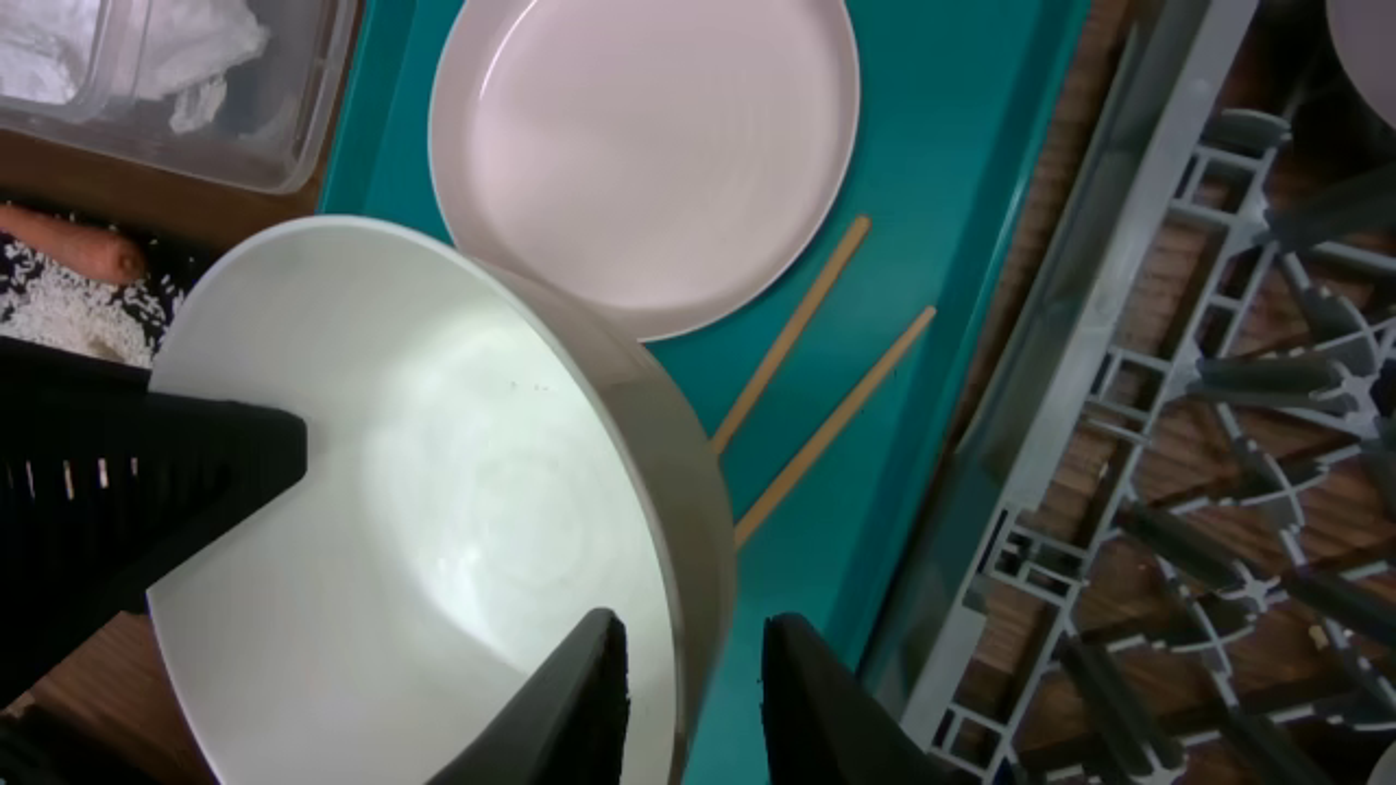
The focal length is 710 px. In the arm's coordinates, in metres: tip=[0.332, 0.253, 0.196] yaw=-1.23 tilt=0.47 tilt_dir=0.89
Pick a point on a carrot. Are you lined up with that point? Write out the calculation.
Carrot: at (94, 251)
Spot straight below the gripper: (708, 623)
Error right in the image ≈ -0.383 m
Error up in the image ≈ 0.100 m
Image right, in the arm's axes = (cos(yaw), sin(yaw)) = (cos(-1.23), sin(-1.23)) = (0.334, -0.942)
Image up, in the arm's axes = (-sin(yaw), cos(yaw)) = (0.942, 0.334)
Move = error right × image right + error up × image up = -0.383 × (0.334, -0.942) + 0.100 × (0.942, 0.334) = (-0.034, 0.394) m
Target = tip + move = (0.332, 0.253) + (-0.034, 0.394) = (0.298, 0.647) m
Length of the move = √((-0.034)² + 0.394²) = 0.395 m
Lined up (within 0.02 m)? 0.395 ≥ 0.02, so no
